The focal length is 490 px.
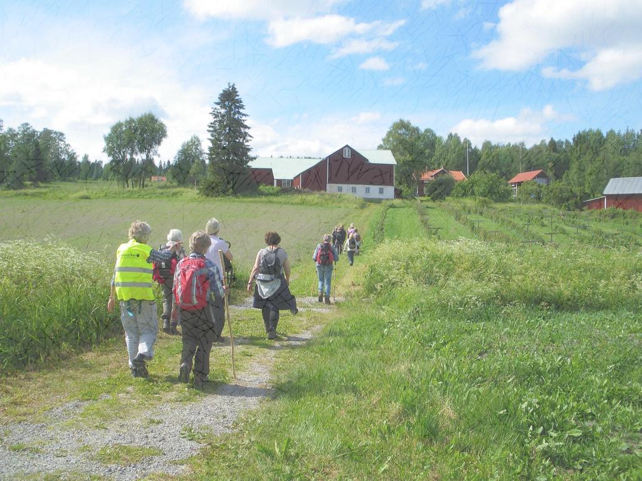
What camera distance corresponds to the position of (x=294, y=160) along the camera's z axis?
6331 cm

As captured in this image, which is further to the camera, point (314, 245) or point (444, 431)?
point (314, 245)

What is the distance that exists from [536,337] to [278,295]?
4.17 metres

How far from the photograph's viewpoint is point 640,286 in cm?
1137

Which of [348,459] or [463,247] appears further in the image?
[463,247]

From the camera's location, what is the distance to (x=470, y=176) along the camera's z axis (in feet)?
74.6

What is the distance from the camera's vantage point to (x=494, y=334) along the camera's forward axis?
7.79 metres

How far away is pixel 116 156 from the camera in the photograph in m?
8.27

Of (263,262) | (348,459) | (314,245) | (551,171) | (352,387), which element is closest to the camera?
(348,459)

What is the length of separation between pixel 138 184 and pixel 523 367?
8.18 m

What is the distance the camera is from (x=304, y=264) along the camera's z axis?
2053 cm

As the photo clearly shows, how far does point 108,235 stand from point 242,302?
13.9 meters

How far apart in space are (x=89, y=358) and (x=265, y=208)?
35.0 metres

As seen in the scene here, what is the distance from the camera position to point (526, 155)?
43.0 ft

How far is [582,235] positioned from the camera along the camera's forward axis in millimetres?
28297

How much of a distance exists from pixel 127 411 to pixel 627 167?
48.3 feet

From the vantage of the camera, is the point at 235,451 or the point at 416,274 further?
the point at 416,274

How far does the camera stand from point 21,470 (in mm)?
3711

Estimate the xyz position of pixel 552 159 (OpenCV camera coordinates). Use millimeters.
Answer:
(4903, -1718, 10336)

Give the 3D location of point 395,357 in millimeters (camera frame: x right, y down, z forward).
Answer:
(1038, 1629, 6770)

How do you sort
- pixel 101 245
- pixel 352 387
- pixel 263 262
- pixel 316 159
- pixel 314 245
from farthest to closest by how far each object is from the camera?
pixel 316 159 → pixel 314 245 → pixel 101 245 → pixel 263 262 → pixel 352 387

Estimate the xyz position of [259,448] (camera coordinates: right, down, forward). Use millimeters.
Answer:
(-516, 1755, 4125)

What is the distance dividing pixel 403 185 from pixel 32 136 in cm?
5105
